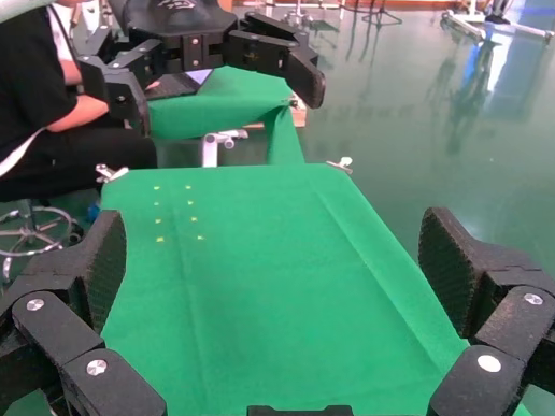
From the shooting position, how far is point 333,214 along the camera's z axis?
972mm

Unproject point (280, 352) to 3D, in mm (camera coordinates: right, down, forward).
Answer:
(3, 208, 684)

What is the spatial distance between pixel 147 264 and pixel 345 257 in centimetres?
35.3

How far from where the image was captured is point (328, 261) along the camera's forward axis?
849 mm

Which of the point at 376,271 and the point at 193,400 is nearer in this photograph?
the point at 193,400

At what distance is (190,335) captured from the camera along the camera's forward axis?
69.1 cm

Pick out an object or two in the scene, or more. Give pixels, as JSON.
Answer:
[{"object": "seated person", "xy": [11, 105]}]

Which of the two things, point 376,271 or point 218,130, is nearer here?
point 376,271

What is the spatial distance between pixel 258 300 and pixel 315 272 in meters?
0.121

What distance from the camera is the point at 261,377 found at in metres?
0.646

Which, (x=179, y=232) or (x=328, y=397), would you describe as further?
(x=179, y=232)

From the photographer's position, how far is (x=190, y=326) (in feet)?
2.317

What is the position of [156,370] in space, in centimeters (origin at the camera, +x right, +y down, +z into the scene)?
(-16.7, 22.3, 63.8)

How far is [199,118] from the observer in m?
1.505

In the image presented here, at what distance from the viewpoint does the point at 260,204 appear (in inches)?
38.87

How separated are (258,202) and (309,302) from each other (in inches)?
11.53

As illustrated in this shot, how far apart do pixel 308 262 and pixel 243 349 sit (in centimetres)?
22.2

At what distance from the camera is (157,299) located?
0.747 meters
